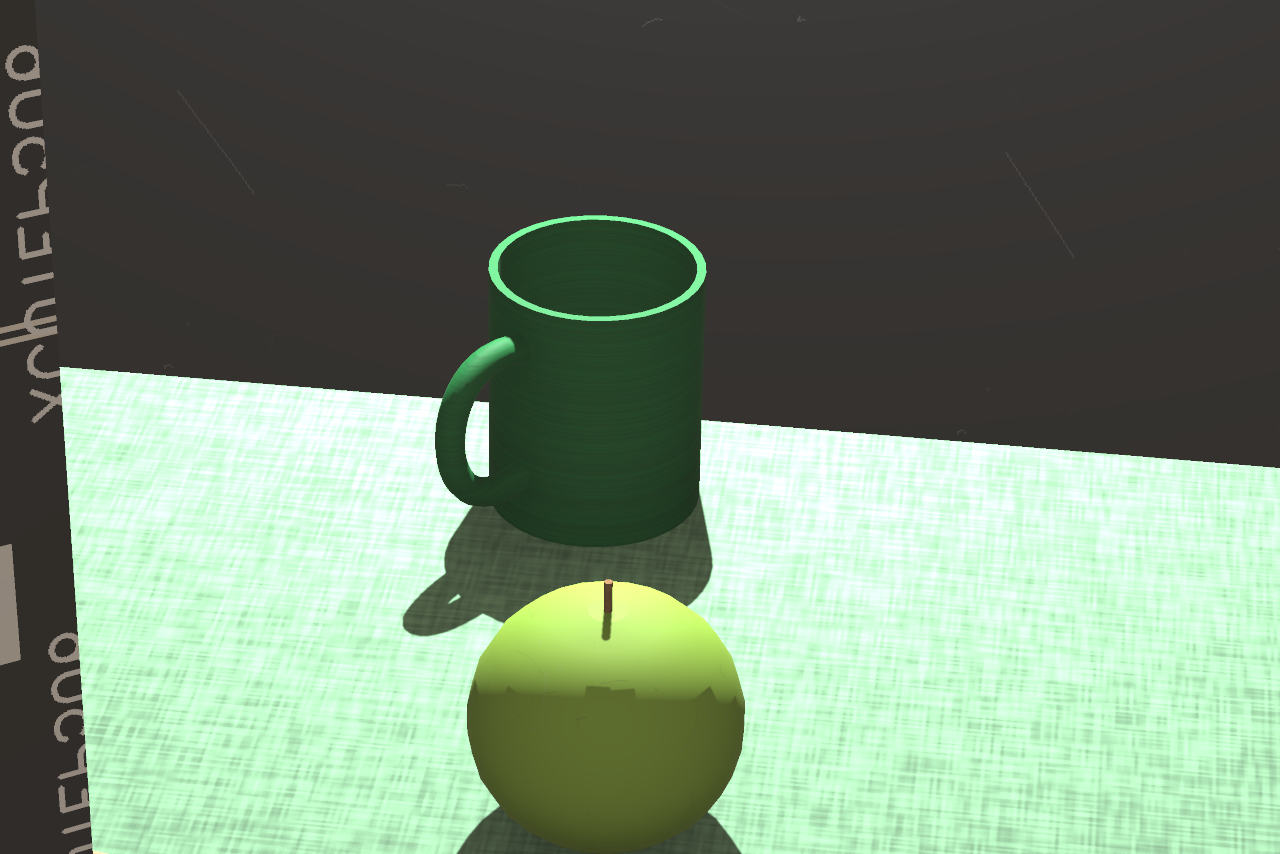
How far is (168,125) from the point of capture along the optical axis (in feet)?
4.936

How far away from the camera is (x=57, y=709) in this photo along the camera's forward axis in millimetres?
1067

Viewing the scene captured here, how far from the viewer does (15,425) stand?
1016 millimetres

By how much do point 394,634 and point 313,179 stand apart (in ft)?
1.015

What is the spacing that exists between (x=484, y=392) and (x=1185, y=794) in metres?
0.448

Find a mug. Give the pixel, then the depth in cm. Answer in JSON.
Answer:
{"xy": [586, 383], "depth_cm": 126.3}

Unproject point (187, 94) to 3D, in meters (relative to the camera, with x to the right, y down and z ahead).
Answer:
(-0.175, -0.128, 1.496)

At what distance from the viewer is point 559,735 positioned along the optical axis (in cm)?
111.0

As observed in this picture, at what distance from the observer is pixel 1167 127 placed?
57.09 inches

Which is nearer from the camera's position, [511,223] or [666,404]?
[666,404]

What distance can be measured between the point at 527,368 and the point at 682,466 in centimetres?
6.7

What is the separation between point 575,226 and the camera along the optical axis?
131.0 centimetres

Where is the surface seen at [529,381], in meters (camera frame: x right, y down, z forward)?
(-0.036, -0.015, 1.271)

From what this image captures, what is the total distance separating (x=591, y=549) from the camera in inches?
50.99

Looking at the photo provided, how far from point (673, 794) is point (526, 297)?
25.1cm

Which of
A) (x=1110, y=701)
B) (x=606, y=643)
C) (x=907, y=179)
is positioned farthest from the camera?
(x=907, y=179)

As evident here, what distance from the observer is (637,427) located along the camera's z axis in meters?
1.275

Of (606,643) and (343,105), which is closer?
(606,643)
